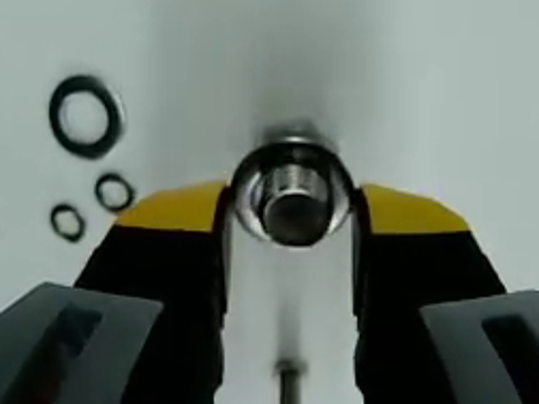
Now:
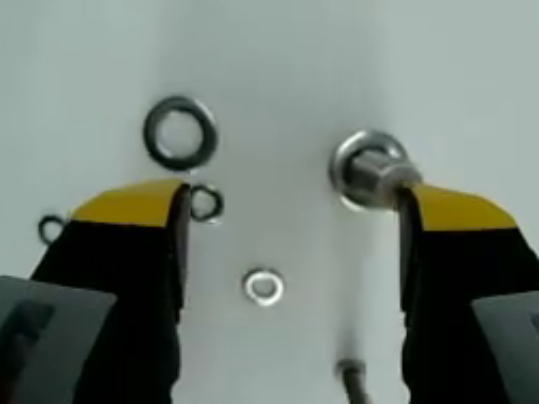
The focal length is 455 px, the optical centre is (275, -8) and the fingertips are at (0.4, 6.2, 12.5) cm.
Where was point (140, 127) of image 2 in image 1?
[47, 108]
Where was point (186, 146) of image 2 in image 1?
[91, 129]
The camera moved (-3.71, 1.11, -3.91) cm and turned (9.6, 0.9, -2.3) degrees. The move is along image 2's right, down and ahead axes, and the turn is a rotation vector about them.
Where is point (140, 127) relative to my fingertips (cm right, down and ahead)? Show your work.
Same point in image 1: (47, 108)
Lens distortion: too large to triangulate
Depth ≈ 20.0 cm
Right of the camera ≈ -6.4 cm
Down from the camera ≈ 6.3 cm
From the fingertips = (right, down, depth) - fingertips = (-6.4, 6.3, 20.0) - (0.4, 6.2, 12.5) = (-6.8, 0.1, 7.5) cm
Between the fingers? no
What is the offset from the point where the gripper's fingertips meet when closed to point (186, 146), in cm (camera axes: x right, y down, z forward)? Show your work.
Same point in image 1: (91, 129)
Lens distortion: too large to triangulate
Depth ≈ 19.8 cm
Right of the camera ≈ -4.1 cm
Down from the camera ≈ 7.1 cm
From the fingertips = (right, down, depth) - fingertips = (-4.1, 7.1, 19.8) - (0.4, 6.2, 12.5) = (-4.5, 0.9, 7.3) cm
Between the fingers? no
